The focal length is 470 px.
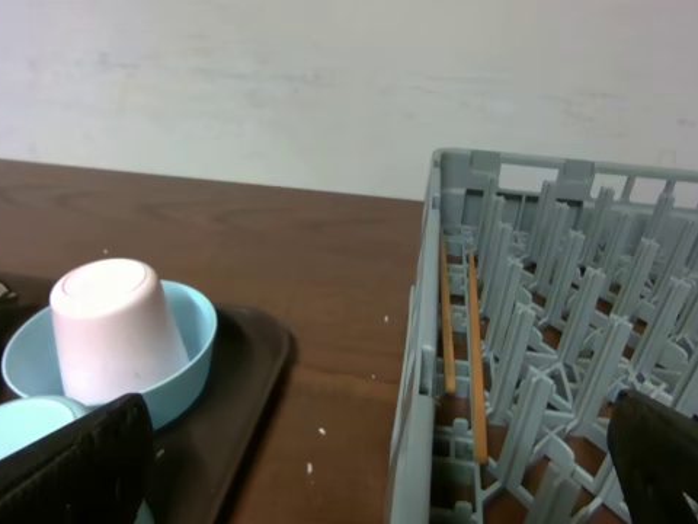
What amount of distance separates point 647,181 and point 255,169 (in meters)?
0.47

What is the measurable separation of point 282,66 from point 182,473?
46.0 centimetres

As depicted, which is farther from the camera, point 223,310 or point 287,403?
point 223,310

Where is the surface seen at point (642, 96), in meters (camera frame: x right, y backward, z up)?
(0.326, -0.506, 0.183)

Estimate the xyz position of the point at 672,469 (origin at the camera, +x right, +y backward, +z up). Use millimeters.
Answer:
(51, -71, -32)

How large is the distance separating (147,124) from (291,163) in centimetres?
19.9

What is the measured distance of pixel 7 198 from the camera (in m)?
0.58

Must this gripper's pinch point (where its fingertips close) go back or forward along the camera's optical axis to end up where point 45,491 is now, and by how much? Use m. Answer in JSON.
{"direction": "back", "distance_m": 0.021}

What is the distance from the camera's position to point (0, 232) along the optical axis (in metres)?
0.51

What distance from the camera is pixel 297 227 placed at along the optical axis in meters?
0.54

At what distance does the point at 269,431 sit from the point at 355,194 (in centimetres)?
38.6

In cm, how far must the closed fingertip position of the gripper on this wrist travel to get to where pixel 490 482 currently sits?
19.4

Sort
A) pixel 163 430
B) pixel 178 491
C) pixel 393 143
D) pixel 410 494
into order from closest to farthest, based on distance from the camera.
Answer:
pixel 410 494 → pixel 178 491 → pixel 163 430 → pixel 393 143

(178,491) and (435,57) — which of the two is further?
(435,57)

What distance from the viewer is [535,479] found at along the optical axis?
10.14 inches

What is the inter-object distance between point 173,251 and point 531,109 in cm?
42.4

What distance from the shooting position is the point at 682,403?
271 millimetres

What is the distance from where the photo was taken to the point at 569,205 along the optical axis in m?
0.47

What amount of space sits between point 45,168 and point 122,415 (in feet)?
2.31

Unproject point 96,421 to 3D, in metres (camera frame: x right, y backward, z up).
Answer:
(-0.045, -0.086, -0.029)

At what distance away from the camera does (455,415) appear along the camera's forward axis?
0.29 meters

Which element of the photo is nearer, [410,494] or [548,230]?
[410,494]

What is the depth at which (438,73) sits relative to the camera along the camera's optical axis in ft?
1.75

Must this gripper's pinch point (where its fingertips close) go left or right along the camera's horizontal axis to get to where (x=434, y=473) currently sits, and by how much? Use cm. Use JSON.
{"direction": "right", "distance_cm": 4.3}

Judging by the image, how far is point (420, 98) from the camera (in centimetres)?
55.1

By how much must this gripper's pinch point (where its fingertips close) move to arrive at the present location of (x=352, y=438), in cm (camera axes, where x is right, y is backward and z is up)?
(-0.1, -19.8, -7.5)

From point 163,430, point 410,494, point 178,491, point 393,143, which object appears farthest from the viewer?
point 393,143
